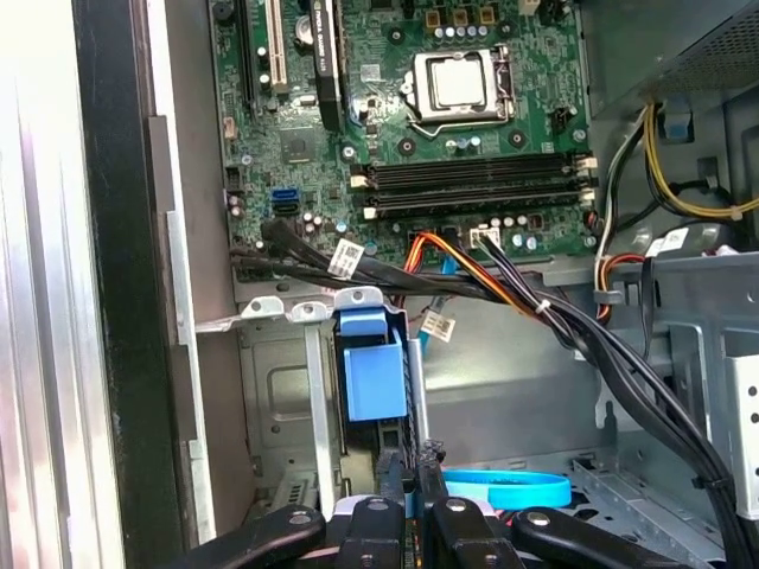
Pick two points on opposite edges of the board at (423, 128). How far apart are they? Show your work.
Real size ≈ 24.3 cm
Edges: (222, 137), (585, 121)
Size in the image = √((585 − 222)² + (137 − 121)²) = 363 px
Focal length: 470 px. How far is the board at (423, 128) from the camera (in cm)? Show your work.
Depth = focal length × real size / size in the image = 470 × 24.3 / 363 = 31.5 cm
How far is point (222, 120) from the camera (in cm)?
30.3
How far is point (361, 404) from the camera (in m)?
0.168
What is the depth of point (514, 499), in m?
0.164
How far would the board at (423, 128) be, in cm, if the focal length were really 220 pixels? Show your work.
Depth = focal length × real size / size in the image = 220 × 24.3 / 363 = 14.7 cm
